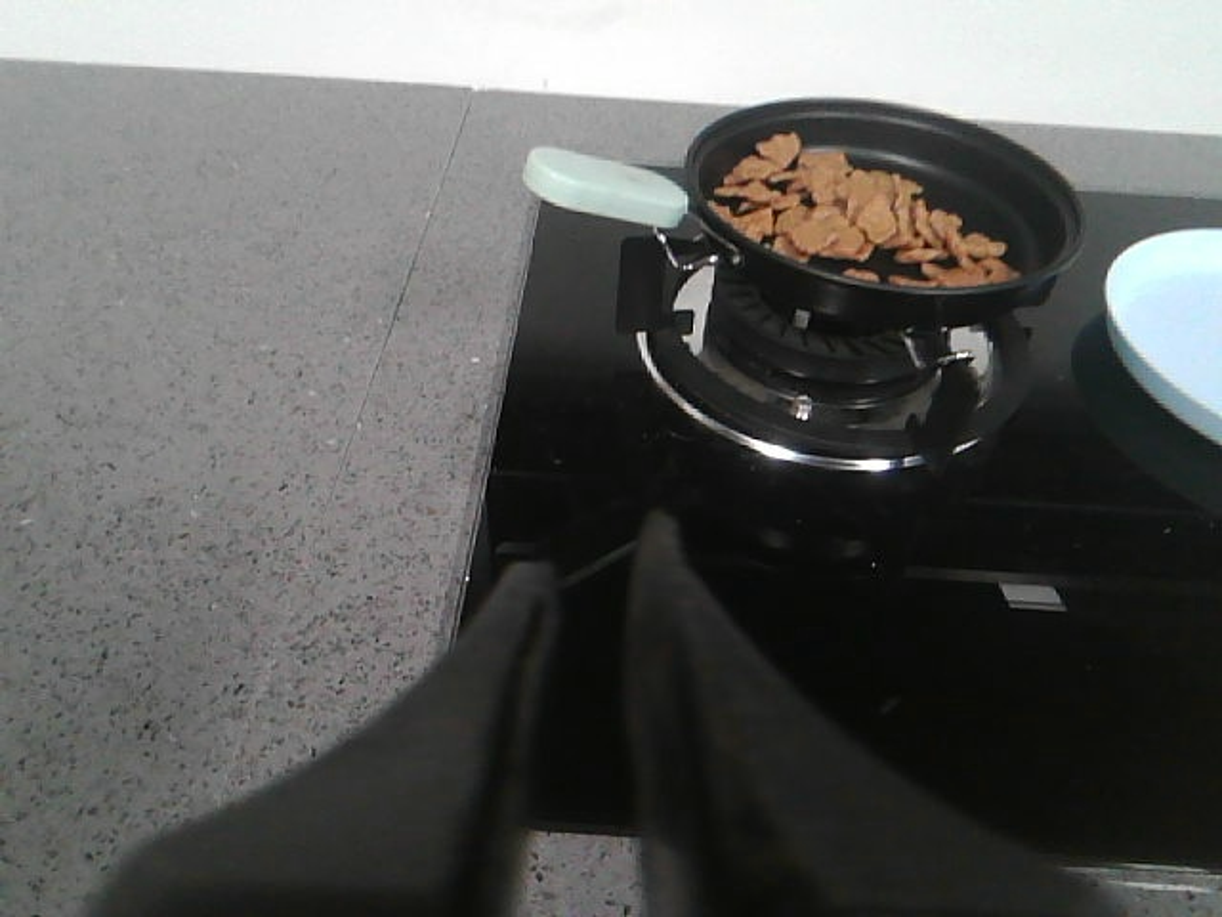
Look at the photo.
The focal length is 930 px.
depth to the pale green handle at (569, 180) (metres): 0.316
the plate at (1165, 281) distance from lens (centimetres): 47.8
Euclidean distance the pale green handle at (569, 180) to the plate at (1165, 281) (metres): 0.336
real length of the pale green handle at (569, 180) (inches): 2.5
